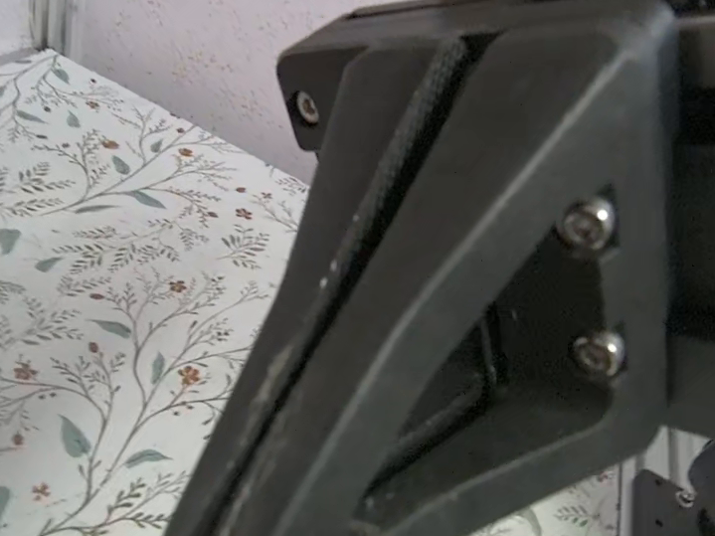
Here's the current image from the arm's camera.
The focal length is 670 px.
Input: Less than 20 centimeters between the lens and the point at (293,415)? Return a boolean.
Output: True
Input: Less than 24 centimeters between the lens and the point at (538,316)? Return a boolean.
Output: True
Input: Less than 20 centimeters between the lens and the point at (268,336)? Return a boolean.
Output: True
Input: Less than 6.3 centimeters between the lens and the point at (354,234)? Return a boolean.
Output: False
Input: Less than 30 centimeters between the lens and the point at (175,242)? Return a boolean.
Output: False
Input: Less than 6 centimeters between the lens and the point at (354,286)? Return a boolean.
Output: False
